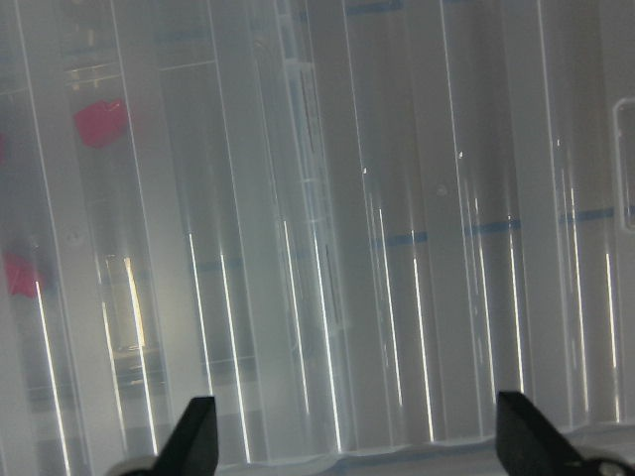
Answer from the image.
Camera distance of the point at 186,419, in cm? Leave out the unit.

12.9

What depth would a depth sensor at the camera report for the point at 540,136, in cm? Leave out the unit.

30.6

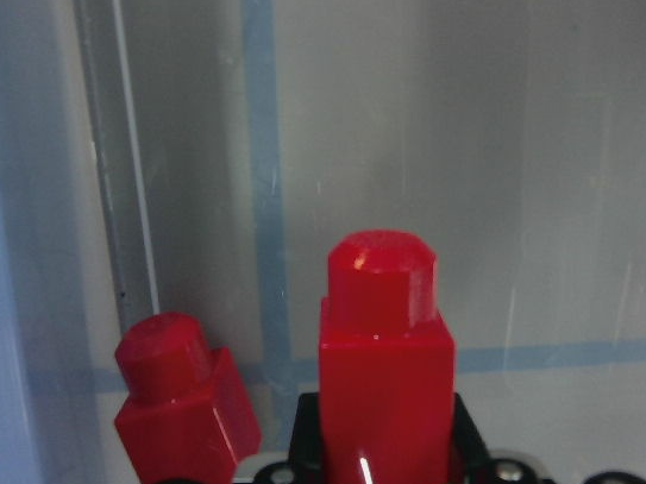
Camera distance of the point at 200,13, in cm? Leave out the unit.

16.8

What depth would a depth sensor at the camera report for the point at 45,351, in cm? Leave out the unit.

18.8

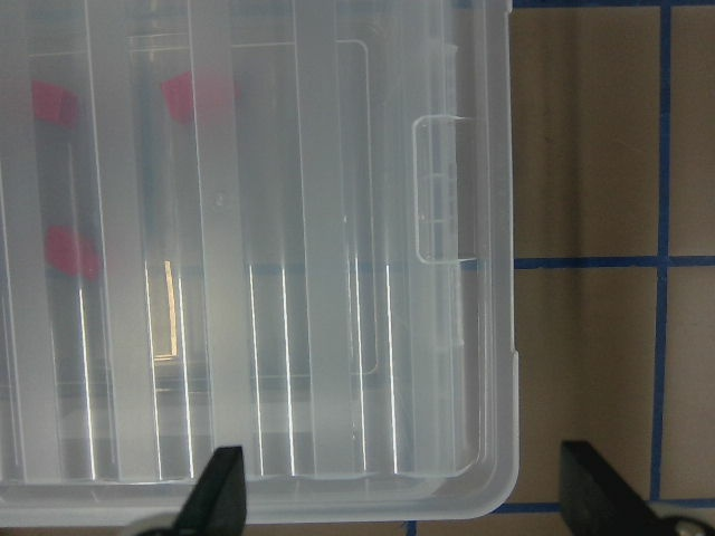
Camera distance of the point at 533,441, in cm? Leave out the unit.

50.5

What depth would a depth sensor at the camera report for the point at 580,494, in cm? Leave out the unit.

13.1

